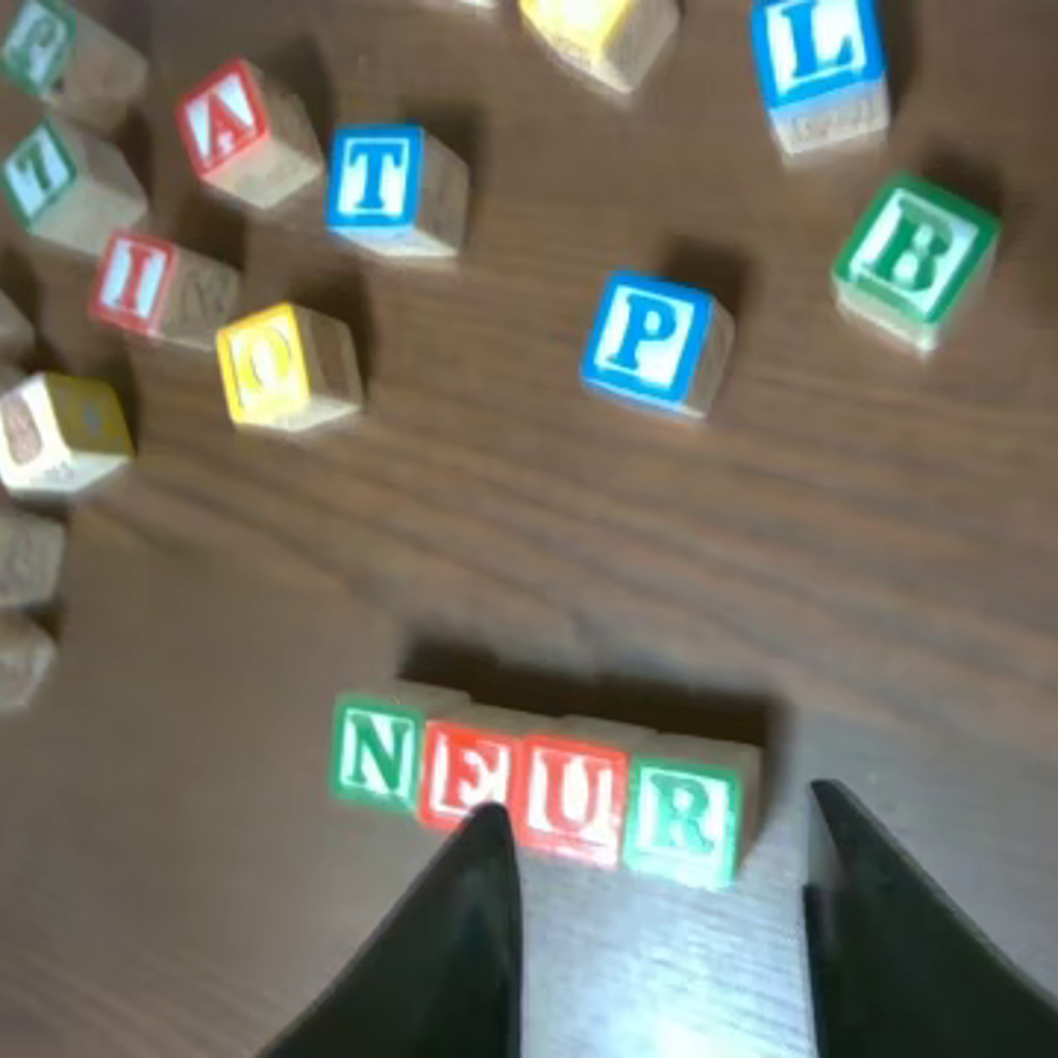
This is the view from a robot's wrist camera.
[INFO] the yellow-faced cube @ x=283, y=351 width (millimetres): 40
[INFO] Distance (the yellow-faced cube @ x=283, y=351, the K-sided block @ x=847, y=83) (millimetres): 176
